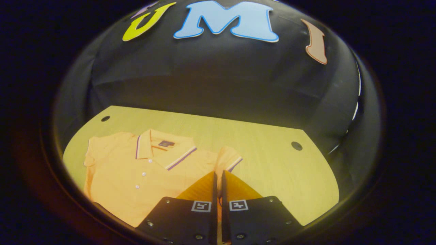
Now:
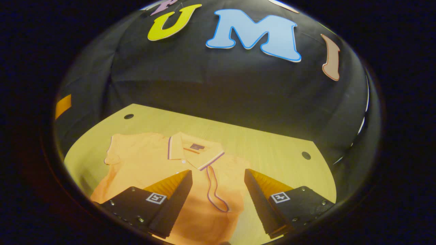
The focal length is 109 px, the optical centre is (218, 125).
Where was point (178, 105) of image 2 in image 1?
[151, 102]
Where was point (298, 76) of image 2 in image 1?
[278, 57]
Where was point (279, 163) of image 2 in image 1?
[264, 157]
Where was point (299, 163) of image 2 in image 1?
[289, 154]
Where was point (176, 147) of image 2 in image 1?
[144, 145]
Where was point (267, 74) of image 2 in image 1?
[240, 57]
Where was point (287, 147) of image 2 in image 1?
[273, 137]
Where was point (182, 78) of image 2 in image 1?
[152, 73]
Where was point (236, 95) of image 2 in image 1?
[208, 83]
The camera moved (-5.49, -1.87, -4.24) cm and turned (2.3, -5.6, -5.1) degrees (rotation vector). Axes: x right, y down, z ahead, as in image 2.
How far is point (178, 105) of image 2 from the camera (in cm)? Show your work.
Match in image 1: (151, 102)
Lens distortion: too large to triangulate
Depth by eye ≈ 47.2 cm
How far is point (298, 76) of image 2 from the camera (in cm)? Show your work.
Match in image 1: (278, 57)
Lens distortion: too large to triangulate
Depth by eye ≈ 28.3 cm
